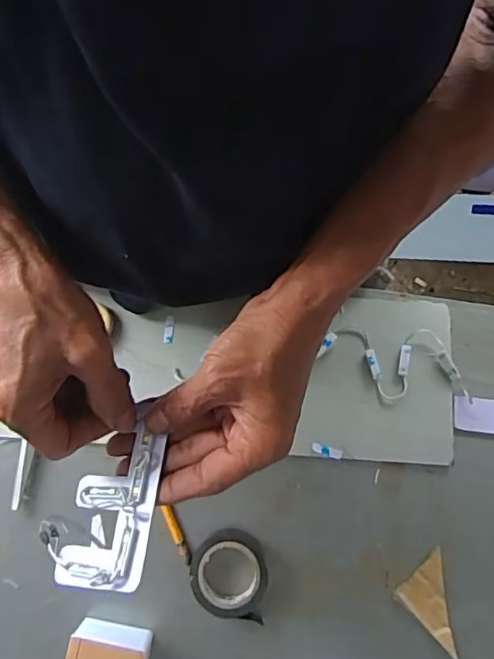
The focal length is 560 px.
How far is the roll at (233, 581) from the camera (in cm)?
44.6
